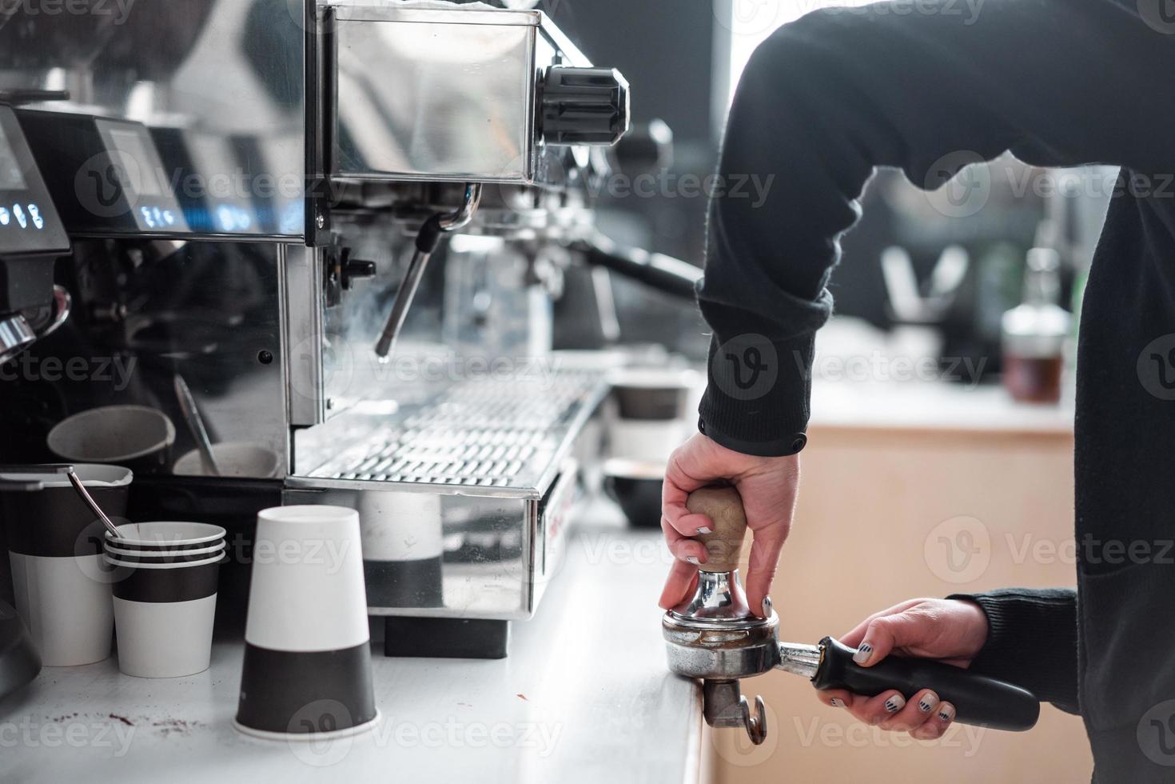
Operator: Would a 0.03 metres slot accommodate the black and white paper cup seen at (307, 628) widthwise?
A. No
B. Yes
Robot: A
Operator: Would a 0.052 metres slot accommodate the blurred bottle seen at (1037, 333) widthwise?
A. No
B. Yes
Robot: A
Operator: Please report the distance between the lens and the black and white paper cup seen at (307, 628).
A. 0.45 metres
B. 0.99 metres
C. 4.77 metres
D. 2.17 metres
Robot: B
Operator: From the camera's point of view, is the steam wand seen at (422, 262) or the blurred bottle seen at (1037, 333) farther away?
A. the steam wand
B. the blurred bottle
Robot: B
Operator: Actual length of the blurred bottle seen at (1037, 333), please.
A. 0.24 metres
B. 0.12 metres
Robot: A
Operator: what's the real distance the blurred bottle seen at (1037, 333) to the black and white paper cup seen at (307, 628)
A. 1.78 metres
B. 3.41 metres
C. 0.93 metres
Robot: A
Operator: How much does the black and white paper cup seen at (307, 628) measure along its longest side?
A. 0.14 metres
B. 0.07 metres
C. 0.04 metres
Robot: A
